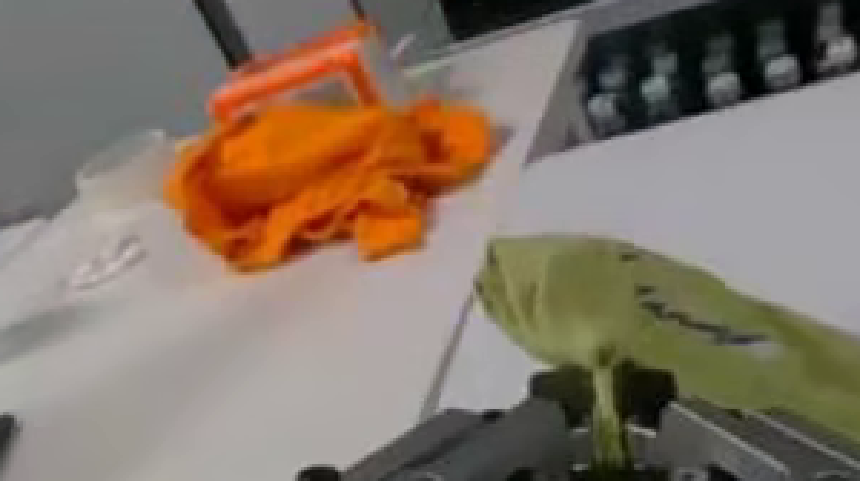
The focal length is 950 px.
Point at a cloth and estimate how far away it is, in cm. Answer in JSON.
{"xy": [302, 176], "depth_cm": 71.2}
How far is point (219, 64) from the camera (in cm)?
189.3
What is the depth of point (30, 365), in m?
0.693
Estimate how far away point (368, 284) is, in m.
0.607
